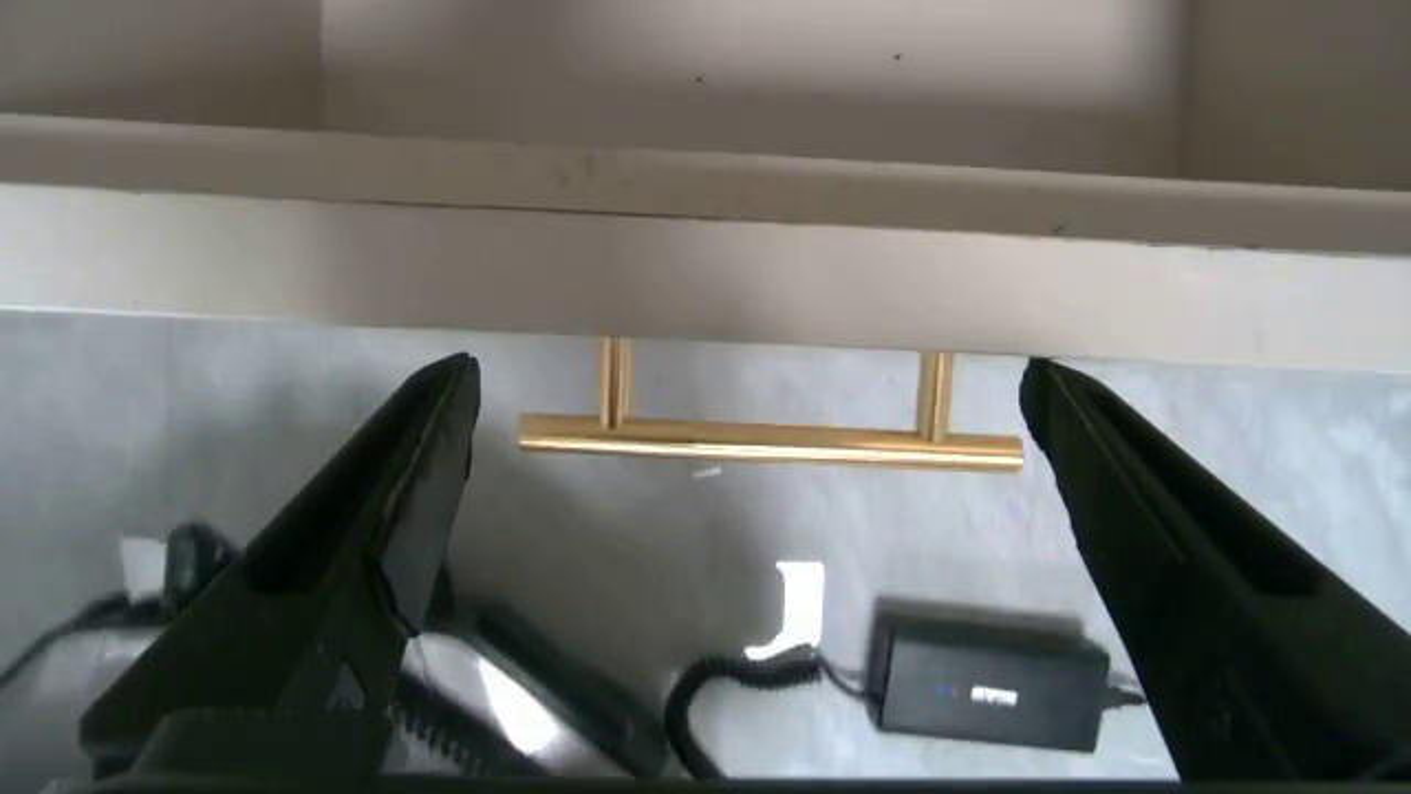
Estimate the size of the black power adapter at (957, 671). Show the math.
Real size: about 24.4 cm
Edge pixels: (868, 662), (1115, 689)
Apparent size = sqrt((1115 - 868)^2 + (689 - 662)^2) = 248 px
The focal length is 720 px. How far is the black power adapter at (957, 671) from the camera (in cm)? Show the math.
Distance from the camera = focal length * real size / apparent size = 720 * 24.4 / 248 = 70.8 cm
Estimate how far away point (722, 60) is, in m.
0.28
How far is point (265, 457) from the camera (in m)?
0.66
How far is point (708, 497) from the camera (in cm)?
65.4
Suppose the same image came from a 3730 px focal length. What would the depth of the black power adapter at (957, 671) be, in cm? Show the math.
Distance from the camera = focal length * real size / apparent size = 3730 * 24.4 / 248 = 367.0 cm
